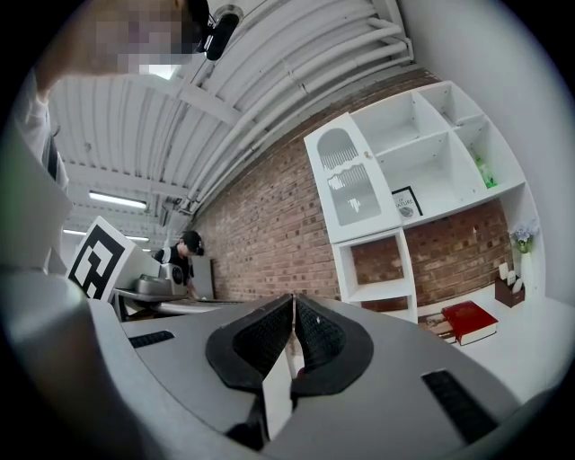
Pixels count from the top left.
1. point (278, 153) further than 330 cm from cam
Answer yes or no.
no
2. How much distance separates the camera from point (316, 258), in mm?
It's about 959 mm away.
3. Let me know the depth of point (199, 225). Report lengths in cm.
Roughly 261.7 cm from the viewpoint.
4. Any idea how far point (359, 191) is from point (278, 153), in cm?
Looks like 114.4 cm.
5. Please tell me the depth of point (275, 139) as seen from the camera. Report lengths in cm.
Approximately 140.2 cm.
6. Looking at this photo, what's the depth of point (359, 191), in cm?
Depth: 53.1 cm.
